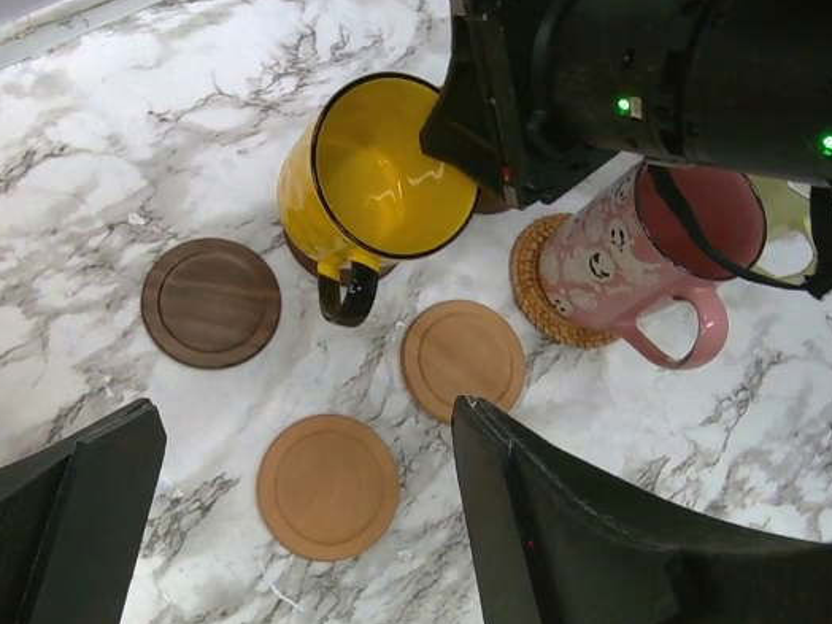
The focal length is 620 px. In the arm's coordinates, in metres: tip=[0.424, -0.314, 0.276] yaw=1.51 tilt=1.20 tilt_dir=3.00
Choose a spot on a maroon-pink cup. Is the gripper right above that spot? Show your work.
Maroon-pink cup: at (624, 258)
Spot straight below the gripper: (246, 490)
Error right in the picture ~ 0.211 m
Error up in the picture ~ 0.125 m
Picture right, in the arm's axes = (cos(yaw), sin(yaw)) = (cos(1.51), sin(1.51)) = (0.061, 0.998)
Picture up, in the arm's axes = (-sin(yaw), cos(yaw)) = (-0.998, 0.061)
Move = error right * picture right + error up * picture up = 0.211 * (0.061, 0.998) + 0.125 * (-0.998, 0.061) = (-0.112, 0.218) m
Target = tip + move = (0.424, -0.314) + (-0.112, 0.218) = (0.312, -0.096) m
Length of the move = sqrt((-0.112)**2 + 0.218**2) = 0.245 m
Lined up (within 0.02 m)? 0.245 >= 0.02, so no
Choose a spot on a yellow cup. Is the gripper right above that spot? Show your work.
Yellow cup: at (367, 202)
Spot straight below the gripper: (246, 490)
Error right in the picture ~ 0.054 m
Error up in the picture ~ 0.145 m
Picture right, in the arm's axes = (cos(yaw), sin(yaw)) = (cos(1.51), sin(1.51)) = (0.061, 0.998)
Picture up, in the arm's axes = (-sin(yaw), cos(yaw)) = (-0.998, 0.061)
Move = error right * picture right + error up * picture up = 0.054 * (0.061, 0.998) + 0.145 * (-0.998, 0.061) = (-0.141, 0.063) m
Target = tip + move = (0.424, -0.314) + (-0.141, 0.063) = (0.283, -0.251) m
Length of the move = sqrt((-0.141)**2 + 0.063**2) = 0.154 m
Lined up (within 0.02 m)? 0.154 >= 0.02, so no
